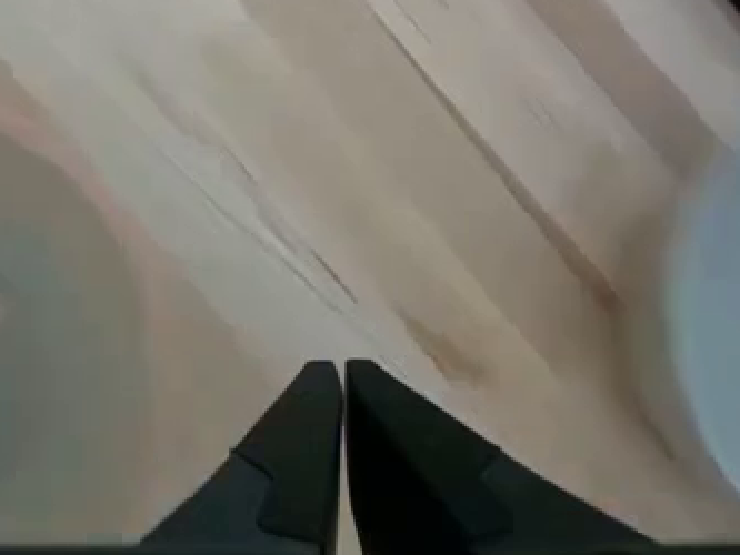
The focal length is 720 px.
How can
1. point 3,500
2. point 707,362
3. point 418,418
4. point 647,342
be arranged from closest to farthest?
point 418,418
point 3,500
point 647,342
point 707,362

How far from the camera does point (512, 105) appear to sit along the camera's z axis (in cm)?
31.4

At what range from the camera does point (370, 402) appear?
3.52 inches

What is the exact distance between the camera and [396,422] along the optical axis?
8.4cm

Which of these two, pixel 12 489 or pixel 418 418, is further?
pixel 12 489

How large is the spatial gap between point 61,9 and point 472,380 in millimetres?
217

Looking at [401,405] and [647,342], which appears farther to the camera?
[647,342]

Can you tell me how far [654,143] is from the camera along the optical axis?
0.33 metres

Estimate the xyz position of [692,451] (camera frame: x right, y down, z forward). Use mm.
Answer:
(113, 62, 276)

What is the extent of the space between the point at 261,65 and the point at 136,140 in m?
0.06

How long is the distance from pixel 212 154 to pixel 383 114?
7.2 centimetres

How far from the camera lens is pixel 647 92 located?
33.3cm

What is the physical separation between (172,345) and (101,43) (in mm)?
121

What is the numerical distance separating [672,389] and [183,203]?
18.7 centimetres

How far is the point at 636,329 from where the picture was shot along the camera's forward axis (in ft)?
0.99

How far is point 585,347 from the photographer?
1.015ft

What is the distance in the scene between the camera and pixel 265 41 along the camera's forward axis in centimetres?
28.6

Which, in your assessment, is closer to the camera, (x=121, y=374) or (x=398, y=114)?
(x=121, y=374)

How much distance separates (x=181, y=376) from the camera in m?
0.26

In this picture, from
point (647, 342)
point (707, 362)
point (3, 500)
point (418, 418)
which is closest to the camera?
point (418, 418)

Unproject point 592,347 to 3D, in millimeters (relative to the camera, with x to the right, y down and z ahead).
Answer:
(89, 28, 310)

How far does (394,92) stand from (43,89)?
140 millimetres

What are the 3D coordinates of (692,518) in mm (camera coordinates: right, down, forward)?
(129, 97, 314)
